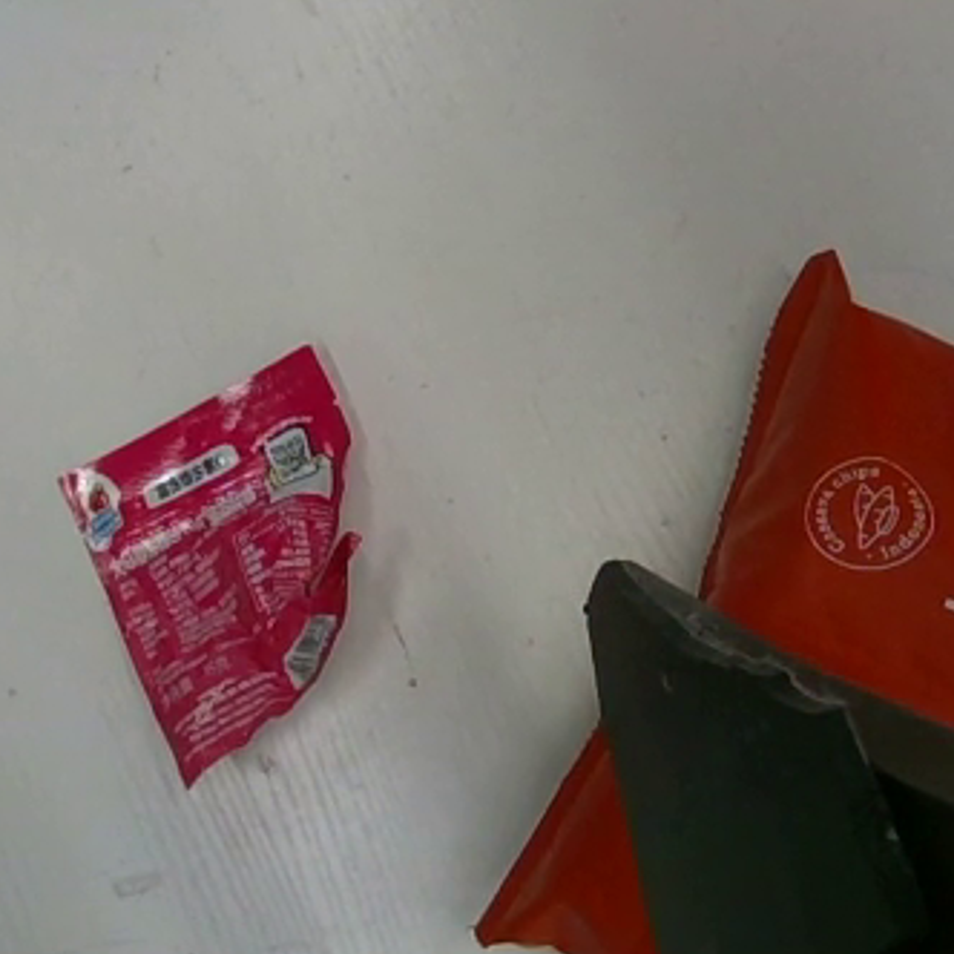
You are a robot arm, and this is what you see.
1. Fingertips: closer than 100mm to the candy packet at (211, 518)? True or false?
false
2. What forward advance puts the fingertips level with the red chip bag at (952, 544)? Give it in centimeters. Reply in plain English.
Depth-wise, along the approach, the red chip bag at (952, 544) lies in front of the fingers by 5.2cm.
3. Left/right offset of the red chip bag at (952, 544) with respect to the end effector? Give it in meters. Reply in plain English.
Measured left/right from the fingertips, the red chip bag at (952, 544) sits 0.137m to the right.
